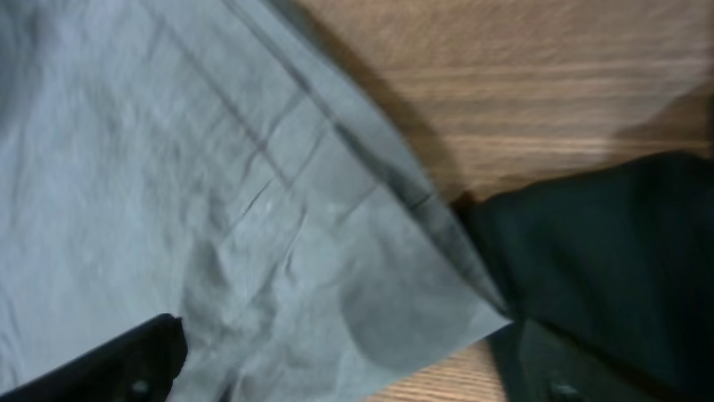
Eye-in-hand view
Input: depth from camera for pixel (194, 132)
Use centimeters. Format: JSON
Output: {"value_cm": 17.2}
Input: How much further away from here is pixel (83, 282) than pixel (305, 372) (centimeters)? Format: JSON
Output: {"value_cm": 3.1}
Input: Please determine how far apart pixel (38, 213) and pixel (613, 117) are. Use centimeters. Format: JSON
Output: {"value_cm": 28.9}
Input: distance from camera to pixel (613, 117) (centimeters)? Format: JSON
Output: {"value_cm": 13.3}
Input: What's the spatial distance between pixel (83, 282) and pixel (691, 195) (centimeters)? Format: JSON
Output: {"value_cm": 28.3}
Input: distance from camera to pixel (691, 195) (centimeters)? Format: JSON
Output: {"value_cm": 12.1}
Input: How far does pixel (38, 213) lie from the point of view of this shot (centimeters)? Format: JSON
Output: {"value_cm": 20.9}
